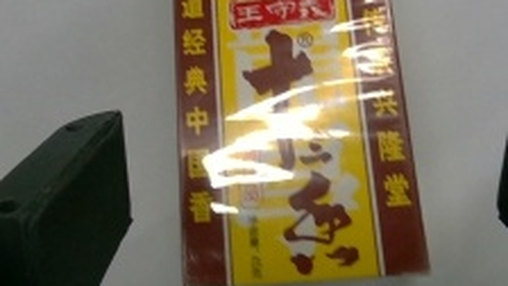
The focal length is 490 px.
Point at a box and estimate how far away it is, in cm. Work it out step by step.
Position in the image: (300, 198)
Opposite edges: (177, 74), (394, 58)
Apparent size = √((394 − 177)² + (74 − 58)²) = 218 px
Actual size ≈ 5.6 cm
Distance from the camera = focal length × actual size ÷ apparent size = 490 × 5.6 ÷ 218 = 12.6 cm
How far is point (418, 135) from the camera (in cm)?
14.2
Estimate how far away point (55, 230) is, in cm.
6.8
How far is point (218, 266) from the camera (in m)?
0.116
